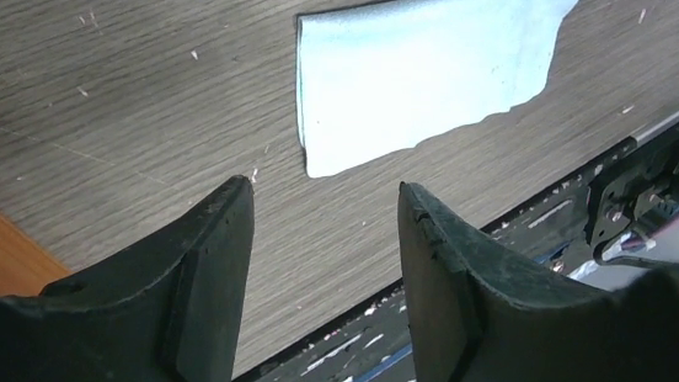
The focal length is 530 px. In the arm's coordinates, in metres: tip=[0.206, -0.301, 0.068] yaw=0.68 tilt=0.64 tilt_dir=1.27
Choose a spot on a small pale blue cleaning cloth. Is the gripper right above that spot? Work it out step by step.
Small pale blue cleaning cloth: pixel (417, 64)
Going straight down, the gripper lands at: (244, 108)
Gap right in the picture ≈ 0.073 m
Gap up in the picture ≈ 0.001 m
Picture right, in the arm's axes = (cos(yaw), sin(yaw)) = (cos(0.68), sin(0.68)) = (0.778, 0.629)
Picture up, in the arm's axes = (-sin(yaw), cos(yaw)) = (-0.629, 0.778)
Move = gap right * picture right + gap up * picture up = 0.073 * (0.778, 0.629) + 0.001 * (-0.629, 0.778) = (0.056, 0.047) m
Target = tip + move = (0.206, -0.301) + (0.056, 0.047) = (0.262, -0.254) m
Length of the move = sqrt(0.056^2 + 0.047^2) = 0.073 m
Lined up (within 0.02 m)? 0.073 >= 0.02, so no
